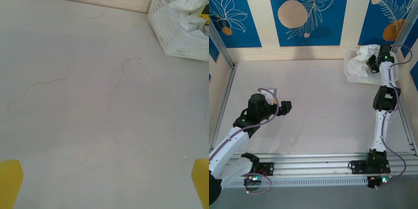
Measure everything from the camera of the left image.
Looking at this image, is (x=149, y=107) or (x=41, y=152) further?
(x=149, y=107)

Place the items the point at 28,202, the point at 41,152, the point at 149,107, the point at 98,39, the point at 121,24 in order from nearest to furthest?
the point at 28,202, the point at 41,152, the point at 149,107, the point at 98,39, the point at 121,24

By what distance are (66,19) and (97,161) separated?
0.37 meters

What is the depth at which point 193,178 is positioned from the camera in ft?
0.31

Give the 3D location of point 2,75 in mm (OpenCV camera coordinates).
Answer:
(-183, -52, 304)

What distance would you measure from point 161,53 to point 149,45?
4.4cm

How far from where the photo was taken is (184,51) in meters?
0.51

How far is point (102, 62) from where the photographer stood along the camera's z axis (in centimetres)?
41.4

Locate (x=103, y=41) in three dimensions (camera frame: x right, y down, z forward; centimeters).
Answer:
(-0.3, -16.7, 45.6)

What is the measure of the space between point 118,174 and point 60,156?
10.1 centimetres

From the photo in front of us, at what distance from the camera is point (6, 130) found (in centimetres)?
26.1

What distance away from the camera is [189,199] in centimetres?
31.3

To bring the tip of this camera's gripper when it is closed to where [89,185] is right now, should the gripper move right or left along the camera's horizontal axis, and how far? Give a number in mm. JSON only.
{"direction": "left", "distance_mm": 25}

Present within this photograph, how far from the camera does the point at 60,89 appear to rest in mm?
334

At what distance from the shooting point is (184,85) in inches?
19.33

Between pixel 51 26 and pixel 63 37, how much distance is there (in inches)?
1.70

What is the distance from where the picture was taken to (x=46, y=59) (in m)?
0.36

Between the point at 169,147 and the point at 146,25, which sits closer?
the point at 169,147

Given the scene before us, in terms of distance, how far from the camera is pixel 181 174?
0.33m

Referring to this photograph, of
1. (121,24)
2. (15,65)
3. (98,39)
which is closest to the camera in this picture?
(15,65)

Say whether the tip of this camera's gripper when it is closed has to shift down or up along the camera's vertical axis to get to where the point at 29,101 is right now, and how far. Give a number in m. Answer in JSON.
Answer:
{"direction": "up", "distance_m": 0.040}

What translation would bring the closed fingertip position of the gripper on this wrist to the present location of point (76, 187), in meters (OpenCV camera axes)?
(-0.044, 0.088, 0.160)

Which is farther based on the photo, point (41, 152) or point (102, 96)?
point (102, 96)

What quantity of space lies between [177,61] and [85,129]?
395 millimetres

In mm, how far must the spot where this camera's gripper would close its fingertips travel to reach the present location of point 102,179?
200

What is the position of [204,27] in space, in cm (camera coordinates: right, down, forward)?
(33.7, -25.9, 56.8)

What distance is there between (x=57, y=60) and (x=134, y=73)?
19.2 centimetres
